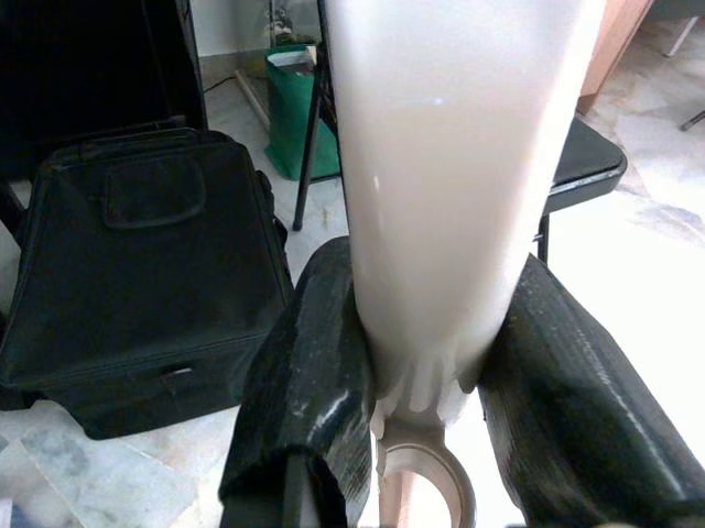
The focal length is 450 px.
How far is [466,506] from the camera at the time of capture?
0.239ft

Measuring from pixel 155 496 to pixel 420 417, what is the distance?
0.750 meters

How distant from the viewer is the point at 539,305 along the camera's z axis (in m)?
0.063

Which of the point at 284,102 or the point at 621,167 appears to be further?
the point at 284,102

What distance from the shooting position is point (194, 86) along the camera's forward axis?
2.814ft

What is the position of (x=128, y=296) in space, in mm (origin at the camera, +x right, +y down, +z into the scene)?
(-314, 59, 602)

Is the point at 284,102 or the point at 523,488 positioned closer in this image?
the point at 523,488

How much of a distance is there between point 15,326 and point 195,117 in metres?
0.529

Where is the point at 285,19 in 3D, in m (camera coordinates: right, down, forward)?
(-0.194, -0.628, 1.190)

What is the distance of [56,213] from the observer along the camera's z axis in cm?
70.1

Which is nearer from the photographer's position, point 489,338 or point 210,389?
point 489,338

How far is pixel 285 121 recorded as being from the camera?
1.037m

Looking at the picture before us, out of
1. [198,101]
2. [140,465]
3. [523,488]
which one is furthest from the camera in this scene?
[198,101]

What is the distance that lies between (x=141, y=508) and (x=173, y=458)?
7.7 centimetres

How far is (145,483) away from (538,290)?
78.7 cm

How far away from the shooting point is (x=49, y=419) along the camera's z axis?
2.364ft

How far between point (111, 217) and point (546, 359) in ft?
2.556

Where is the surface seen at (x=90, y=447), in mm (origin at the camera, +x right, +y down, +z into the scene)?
(-427, 311, 700)

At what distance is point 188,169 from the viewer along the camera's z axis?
0.806 meters

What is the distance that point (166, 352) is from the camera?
1.840 ft

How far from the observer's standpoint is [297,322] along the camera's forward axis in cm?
6.2

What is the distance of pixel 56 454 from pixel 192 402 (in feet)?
0.765

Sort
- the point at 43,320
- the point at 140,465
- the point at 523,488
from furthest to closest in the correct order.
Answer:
the point at 140,465 → the point at 43,320 → the point at 523,488
